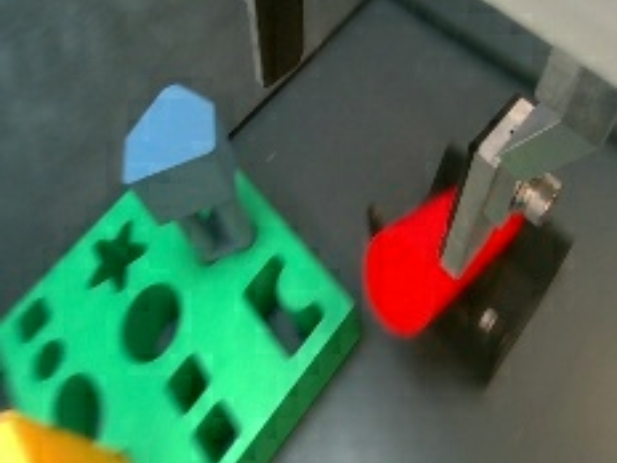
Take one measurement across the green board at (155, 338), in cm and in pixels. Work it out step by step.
True size ≈ 23.4 cm
Edges: (71, 254), (271, 453)
Size in the image = √((271 - 71)² + (453 - 254)²) = 282 px
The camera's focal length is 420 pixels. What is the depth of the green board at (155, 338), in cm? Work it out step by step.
Distance = focal length · true size / size in the image = 420 · 23.4 / 282 = 34.9 cm
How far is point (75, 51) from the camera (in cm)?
40.8
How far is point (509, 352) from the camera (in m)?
0.33
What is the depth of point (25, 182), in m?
0.40
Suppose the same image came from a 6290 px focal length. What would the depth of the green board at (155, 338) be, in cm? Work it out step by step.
Distance = focal length · true size / size in the image = 6290 · 23.4 / 282 = 521.9 cm
